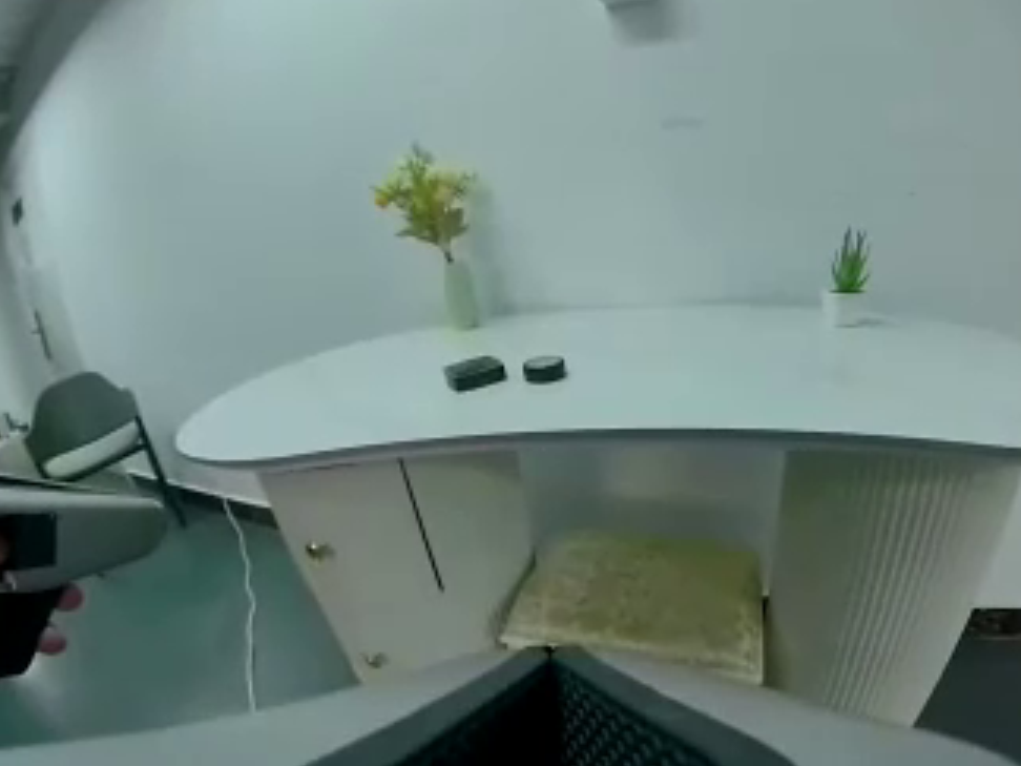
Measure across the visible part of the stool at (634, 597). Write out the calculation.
True size ~ 36.0 cm
Opposite edges: (521, 582), (765, 615)
Apparent size = sqrt((765 - 521)**2 + (615 - 582)**2) = 246 px
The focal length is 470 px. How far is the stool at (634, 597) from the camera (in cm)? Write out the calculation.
Distance = focal length * true size / apparent size = 470 * 36.0 / 246 = 68.8 cm
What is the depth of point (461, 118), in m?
0.849
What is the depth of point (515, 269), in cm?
95.3
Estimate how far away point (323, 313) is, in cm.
117.5
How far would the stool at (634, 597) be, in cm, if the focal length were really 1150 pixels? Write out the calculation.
Distance = focal length * true size / apparent size = 1150 * 36.0 / 246 = 168.3 cm
